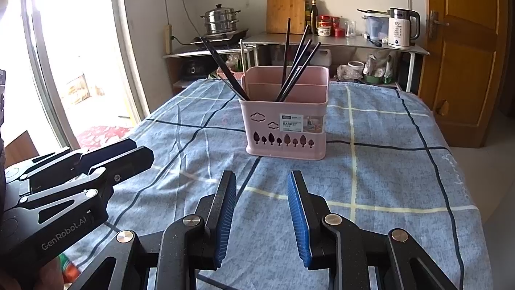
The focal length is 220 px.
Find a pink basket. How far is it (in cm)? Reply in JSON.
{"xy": [290, 129], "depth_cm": 37.1}
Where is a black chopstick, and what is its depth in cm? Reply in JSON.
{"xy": [216, 55], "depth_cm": 32.4}
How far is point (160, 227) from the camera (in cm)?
27.5
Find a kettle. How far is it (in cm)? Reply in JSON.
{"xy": [401, 34], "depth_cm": 102.4}
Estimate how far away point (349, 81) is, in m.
1.45
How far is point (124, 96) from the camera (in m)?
1.50
